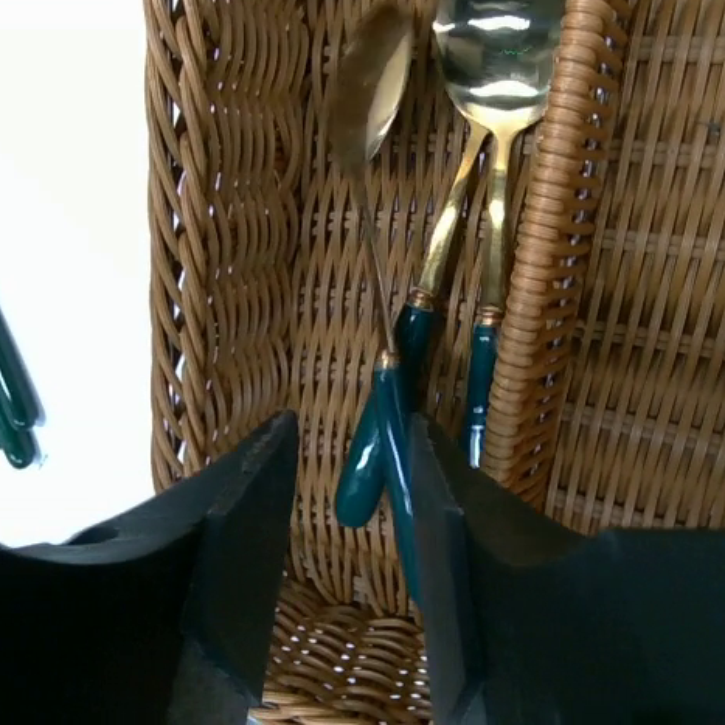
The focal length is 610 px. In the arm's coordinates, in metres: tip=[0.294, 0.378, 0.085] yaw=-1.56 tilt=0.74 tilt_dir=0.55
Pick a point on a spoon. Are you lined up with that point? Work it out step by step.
Spoon: at (373, 69)
Spot straight below the gripper: (430, 369)
Offset right in the image: about -0.014 m
Offset up in the image: about 0.089 m
Image right, in the arm's axes = (cos(yaw), sin(yaw)) = (cos(-1.56), sin(-1.56)) = (0.011, -1.000)
Image up, in the arm's axes = (-sin(yaw), cos(yaw)) = (1.000, 0.011)
Move = offset right * image right + offset up * image up = -0.014 * (0.011, -1.000) + 0.089 * (1.000, 0.011) = (0.089, 0.015) m
Goal = tip + move = (0.294, 0.378) + (0.089, 0.015) = (0.383, 0.393) m
Distance to move = sqrt(0.089^2 + 0.015^2) = 0.090 m
Lined up (within 0.02 m)? 0.090 >= 0.02, so no
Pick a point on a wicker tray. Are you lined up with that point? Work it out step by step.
Wicker tray: at (694, 376)
Spot straight below the gripper: (430, 369)
Offset right in the image: about 0.076 m
Offset up in the image: about 0.005 m
Image right, in the arm's axes = (cos(yaw), sin(yaw)) = (cos(-1.56), sin(-1.56)) = (0.011, -1.000)
Image up, in the arm's axes = (-sin(yaw), cos(yaw)) = (1.000, 0.011)
Move = offset right * image right + offset up * image up = 0.076 * (0.011, -1.000) + 0.005 * (1.000, 0.011) = (0.006, -0.076) m
Goal = tip + move = (0.294, 0.378) + (0.006, -0.076) = (0.300, 0.302) m
Distance to move = sqrt(0.006^2 + (-0.076)^2) = 0.076 m
Lined up (within 0.02 m)? 0.076 >= 0.02, so no
